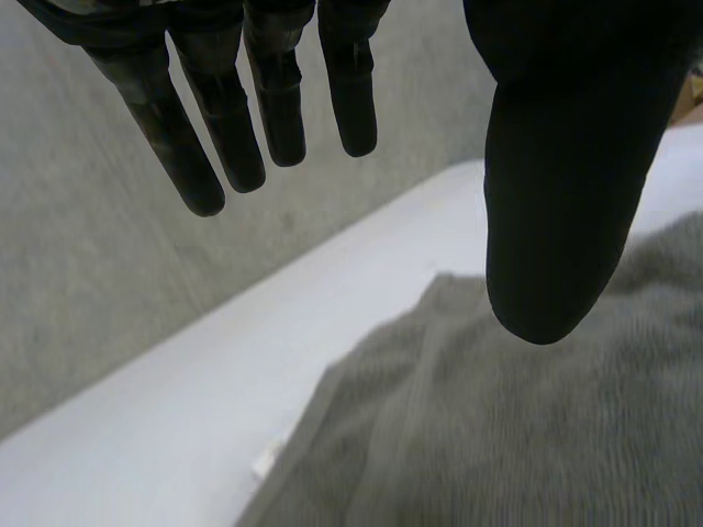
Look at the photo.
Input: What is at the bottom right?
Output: A grey, towel-like cloth.
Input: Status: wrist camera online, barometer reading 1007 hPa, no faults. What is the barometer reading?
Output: 1007 hPa
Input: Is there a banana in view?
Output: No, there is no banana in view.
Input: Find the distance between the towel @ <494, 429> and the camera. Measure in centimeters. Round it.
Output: 21
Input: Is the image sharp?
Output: No, the image is rather soft and blurry.
